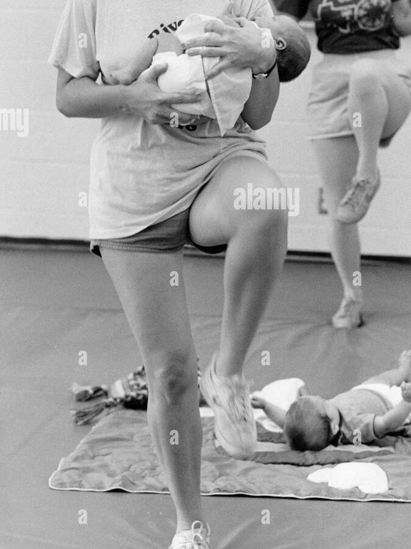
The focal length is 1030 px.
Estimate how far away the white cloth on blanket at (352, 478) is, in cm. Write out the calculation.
Opposite edges: (307, 478), (387, 478)
Physical span ≈ 18.7 cm
Apparent span = 387 - 307 = 80 px
Distance from the camera = focal length · physical span / apparent span = 1030 · 18.7 / 80 = 240.8 cm
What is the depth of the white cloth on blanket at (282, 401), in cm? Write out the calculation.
Opposite edges: (280, 379), (280, 432)
Physical span ≈ 14.6 cm
Apparent span = 432 - 379 = 53 px
Distance from the camera = focal length · physical span / apparent span = 1030 · 14.6 / 53 = 283.7 cm
